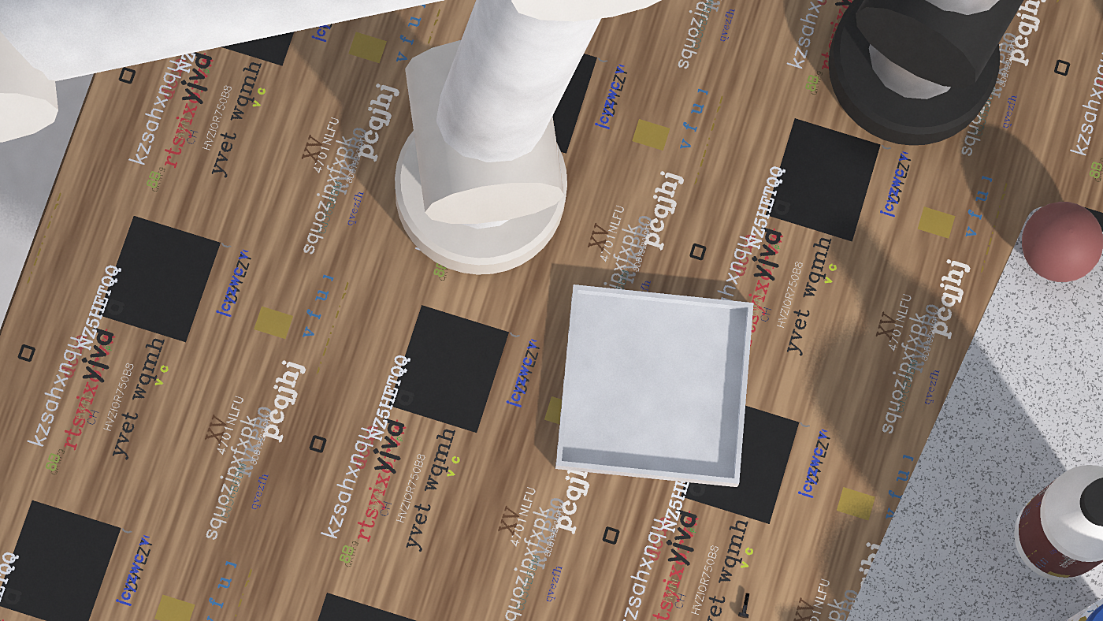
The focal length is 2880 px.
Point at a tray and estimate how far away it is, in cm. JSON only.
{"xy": [655, 385], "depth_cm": 201.4}
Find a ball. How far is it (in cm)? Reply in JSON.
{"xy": [1062, 241], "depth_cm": 199.6}
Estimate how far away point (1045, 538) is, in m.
1.918
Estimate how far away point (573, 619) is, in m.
1.977
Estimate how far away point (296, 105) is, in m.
2.054
